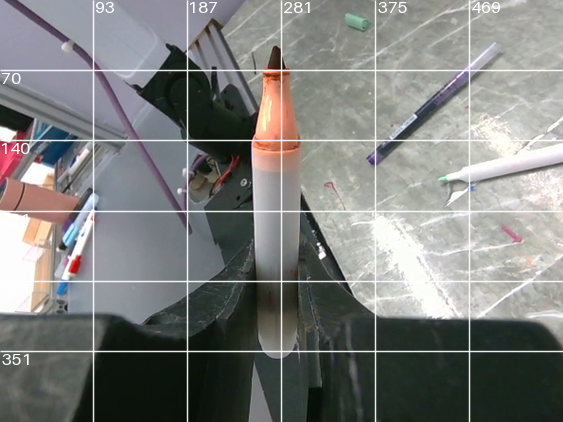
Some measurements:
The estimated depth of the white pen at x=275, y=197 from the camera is 10.6 centimetres.
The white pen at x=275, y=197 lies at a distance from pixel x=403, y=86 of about 29.9 centimetres.
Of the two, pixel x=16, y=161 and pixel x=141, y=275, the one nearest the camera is pixel x=141, y=275.
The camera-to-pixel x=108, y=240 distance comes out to 65.7 centimetres.
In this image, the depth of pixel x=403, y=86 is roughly 35.3 centimetres.
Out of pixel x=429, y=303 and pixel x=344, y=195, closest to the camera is pixel x=429, y=303.
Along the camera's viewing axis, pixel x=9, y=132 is 122.6 centimetres out.
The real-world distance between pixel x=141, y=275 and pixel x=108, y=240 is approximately 15.1 centimetres.
